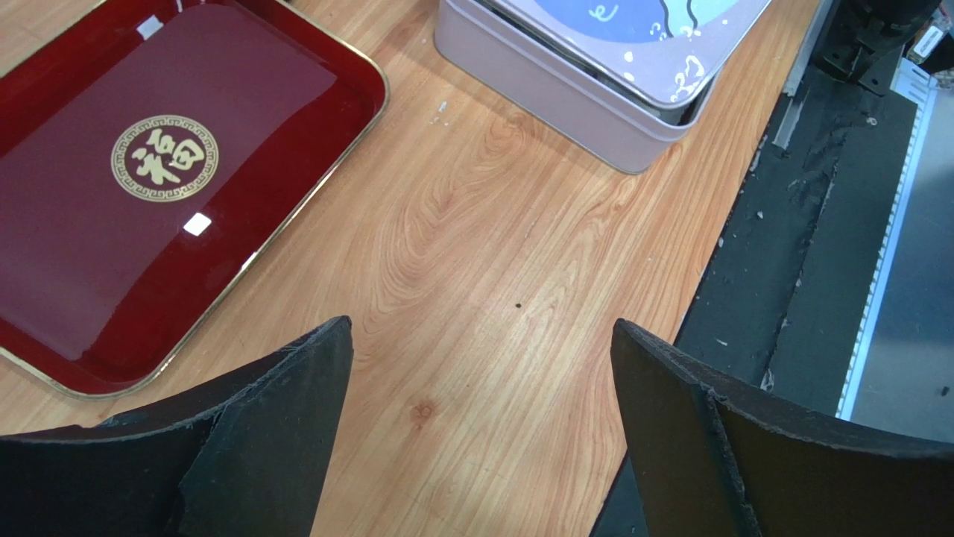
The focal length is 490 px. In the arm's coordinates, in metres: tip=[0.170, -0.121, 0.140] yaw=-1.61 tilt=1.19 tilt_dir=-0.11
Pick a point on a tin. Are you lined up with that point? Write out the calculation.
Tin: pixel (549, 95)
Going straight down, the gripper lands at: (439, 377)
Error right in the picture ≈ 0.060 m
Error up in the picture ≈ 0.177 m
Picture right, in the arm's axes = (cos(yaw), sin(yaw)) = (cos(-1.61), sin(-1.61)) = (-0.039, -0.999)
Picture up, in the arm's axes = (-sin(yaw), cos(yaw)) = (0.999, -0.039)
Move = error right × picture right + error up × picture up = 0.060 × (-0.039, -0.999) + 0.177 × (0.999, -0.039) = (0.174, -0.067) m
Goal = tip + move = (0.170, -0.121) + (0.174, -0.067) = (0.344, -0.188) m
Distance to move = √(0.174² + (-0.067)²) = 0.186 m
Lined up (within 0.02 m)? 0.186 ≥ 0.02, so no
